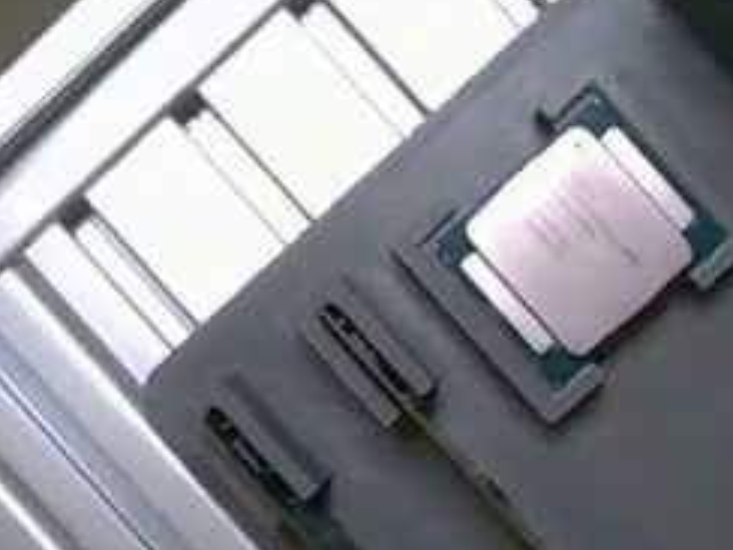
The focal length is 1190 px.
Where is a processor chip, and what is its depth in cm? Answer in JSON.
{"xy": [575, 244], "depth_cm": 27.4}
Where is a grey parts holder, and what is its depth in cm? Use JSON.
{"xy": [710, 488], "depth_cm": 29.0}
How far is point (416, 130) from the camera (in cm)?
29.1
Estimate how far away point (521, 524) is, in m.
0.282
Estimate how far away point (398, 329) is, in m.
0.290
